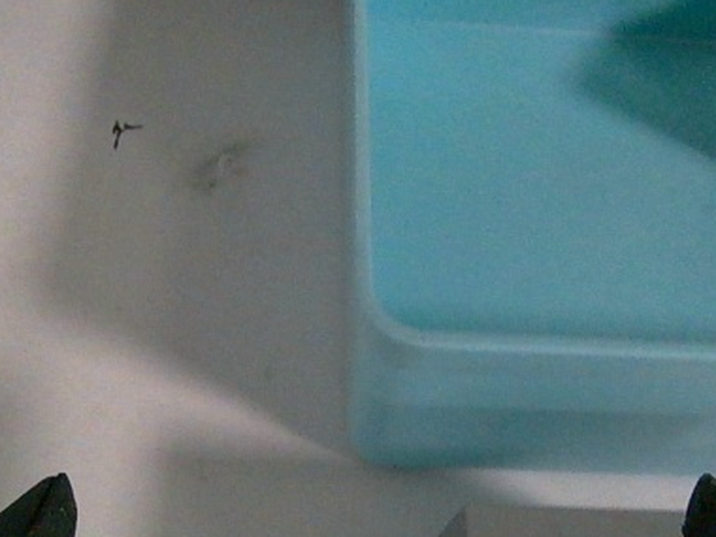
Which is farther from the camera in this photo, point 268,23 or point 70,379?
point 268,23

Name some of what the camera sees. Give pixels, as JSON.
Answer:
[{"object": "box", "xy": [600, 390]}]

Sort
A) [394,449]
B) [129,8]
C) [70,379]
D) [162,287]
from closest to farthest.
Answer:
1. [394,449]
2. [70,379]
3. [162,287]
4. [129,8]

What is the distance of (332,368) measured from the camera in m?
0.262

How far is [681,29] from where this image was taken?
0.378 m

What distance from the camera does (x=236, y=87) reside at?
334 mm

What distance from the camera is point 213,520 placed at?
0.746 feet

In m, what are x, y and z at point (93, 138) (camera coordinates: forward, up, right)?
(0.309, 0.054, -0.110)

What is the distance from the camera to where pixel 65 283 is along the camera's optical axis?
269mm

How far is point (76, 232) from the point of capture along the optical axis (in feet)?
0.926

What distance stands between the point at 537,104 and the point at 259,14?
13.6cm

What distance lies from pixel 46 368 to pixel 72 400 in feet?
0.052

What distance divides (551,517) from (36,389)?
17.3 cm

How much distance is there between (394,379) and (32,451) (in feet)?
0.434

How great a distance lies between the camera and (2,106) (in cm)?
31.3

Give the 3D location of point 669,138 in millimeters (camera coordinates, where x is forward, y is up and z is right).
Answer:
(346, 56, 136)

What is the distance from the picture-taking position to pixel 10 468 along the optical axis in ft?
0.750

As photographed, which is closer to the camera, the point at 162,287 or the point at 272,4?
the point at 162,287
